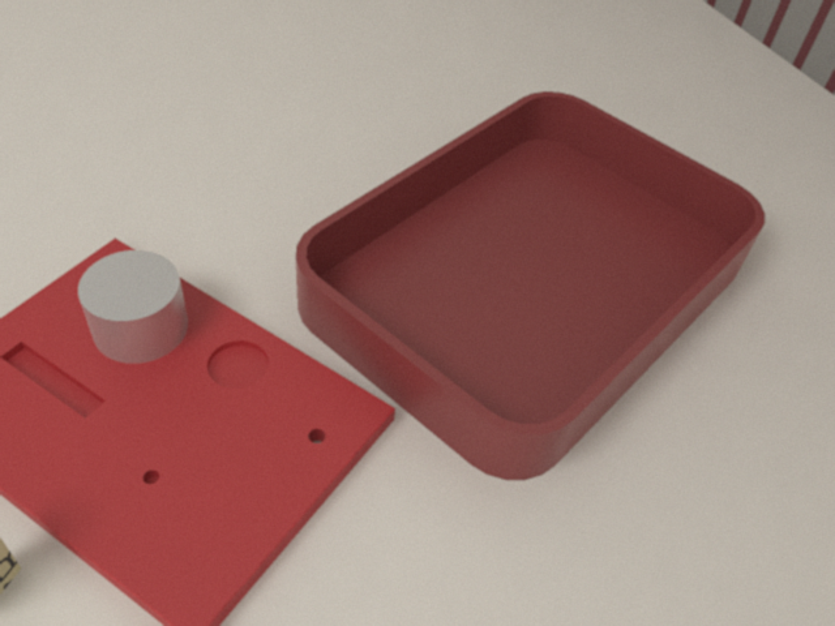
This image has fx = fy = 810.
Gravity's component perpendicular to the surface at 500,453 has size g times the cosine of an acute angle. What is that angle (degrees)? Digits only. 90
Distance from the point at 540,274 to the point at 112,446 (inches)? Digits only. 8.0
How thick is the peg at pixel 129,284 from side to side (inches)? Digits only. 1.5
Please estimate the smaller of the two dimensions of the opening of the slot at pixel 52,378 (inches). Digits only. 0.4
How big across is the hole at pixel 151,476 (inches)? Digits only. 0.2
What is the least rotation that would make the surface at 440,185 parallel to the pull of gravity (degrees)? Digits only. 0
